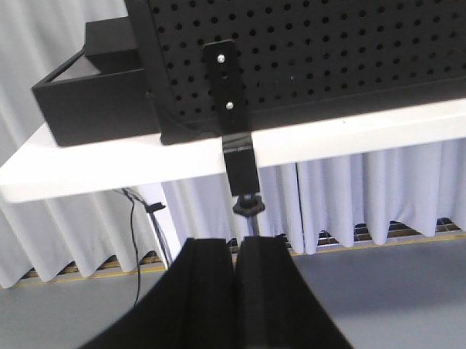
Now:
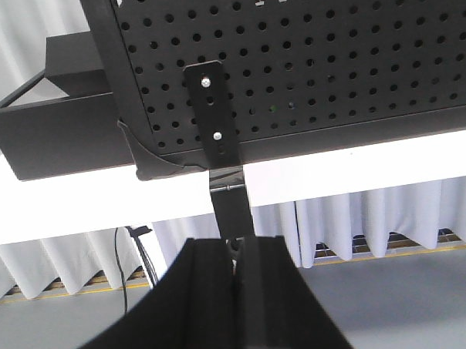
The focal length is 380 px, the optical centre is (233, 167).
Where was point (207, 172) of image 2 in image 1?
[220, 138]
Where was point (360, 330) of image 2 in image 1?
[361, 313]
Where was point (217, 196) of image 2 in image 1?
[229, 156]
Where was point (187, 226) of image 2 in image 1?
[196, 212]
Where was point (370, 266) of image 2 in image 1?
[371, 254]
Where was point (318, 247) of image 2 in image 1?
[321, 236]
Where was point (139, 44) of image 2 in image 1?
[166, 25]
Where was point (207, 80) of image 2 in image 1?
[222, 56]
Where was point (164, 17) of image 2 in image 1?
[188, 3]
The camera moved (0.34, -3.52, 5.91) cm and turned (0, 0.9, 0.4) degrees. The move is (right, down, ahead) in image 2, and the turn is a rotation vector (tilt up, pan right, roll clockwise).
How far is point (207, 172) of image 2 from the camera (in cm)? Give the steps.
Same point in image 1: (220, 138)
Lens distortion: small
Corrected for the turn = (220, 138) rotated by (0, -0.9, -0.4) degrees = (214, 138)
Parallax in y = 138 - 172 = -34 px
Pixels from centre = 138 - 167 = -29 px
Depth = (focal length · move down - pixels from centre · move ahead) / parallax = (380 · (-3.52) - (-29) · 5.91) / (-34) = (-1337.6 - (-171.39)) / (-34) = -1166.21 / (-34) = 34.3 cm
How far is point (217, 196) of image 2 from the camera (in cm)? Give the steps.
Same point in image 1: (229, 156)
Lens distortion: small
Corrected for the turn = (229, 156) rotated by (0, -0.9, -0.4) degrees = (223, 156)
Parallax in y = 156 - 196 = -40 px
Pixels from centre = 156 - 167 = -11 px
Depth = (focal length · move down - pixels from centre · move ahead) / parallax = (380 · (-3.52) - (-11) · 5.91) / (-40) = (-1337.6 - (-65.01)) / (-40) = -1272.59 / (-40) = 31.8 cm
